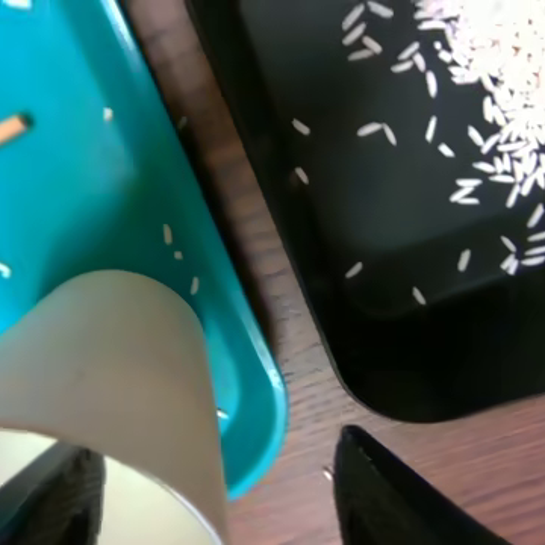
In this wrist-camera shot, is the cup @ (85, 377) to the right or the left of the black tray @ (464, 317)? left
To be at the cup @ (85, 377), must the black tray @ (464, 317) go farther from the camera or closer to it? closer
